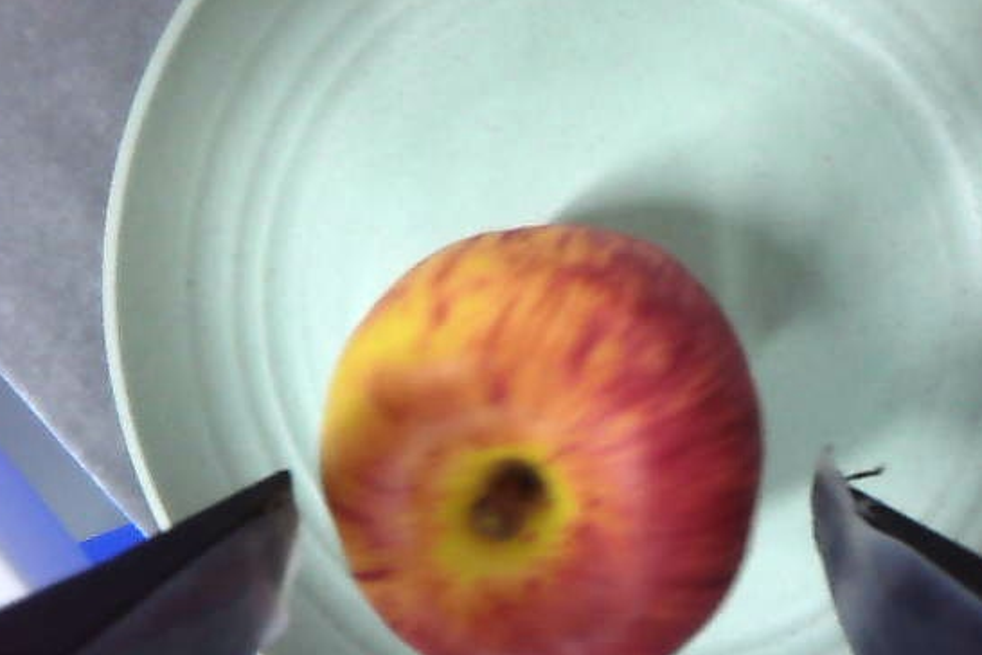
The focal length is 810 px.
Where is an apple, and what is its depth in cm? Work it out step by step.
Pixel: (544, 459)
Opposite edges: (321, 457), (759, 457)
Size in the image = 759 - 321 = 438 px
Physical size: about 6.4 cm
Distance = focal length * physical size / size in the image = 810 * 6.4 / 438 = 11.8 cm
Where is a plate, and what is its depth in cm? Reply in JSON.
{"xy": [693, 126], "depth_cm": 15.7}
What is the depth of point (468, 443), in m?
0.110
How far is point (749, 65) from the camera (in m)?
0.154
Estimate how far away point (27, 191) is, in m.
0.197
